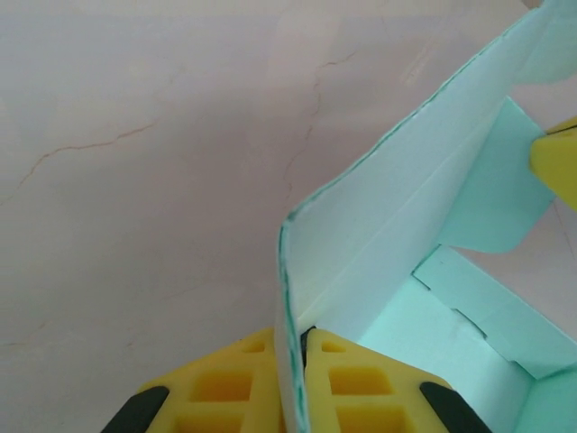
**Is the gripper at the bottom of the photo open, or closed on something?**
It is closed on the edge of a thin panel.

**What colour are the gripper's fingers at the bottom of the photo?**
The gripper's fingers are yellow with some black parts.

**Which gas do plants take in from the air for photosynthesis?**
Plants take in carbon dioxide for photosynthesis.

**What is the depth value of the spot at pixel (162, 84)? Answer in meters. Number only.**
0.272

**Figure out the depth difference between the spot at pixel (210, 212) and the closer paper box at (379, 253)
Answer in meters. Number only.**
0.101

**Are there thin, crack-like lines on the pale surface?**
Yes, there are.

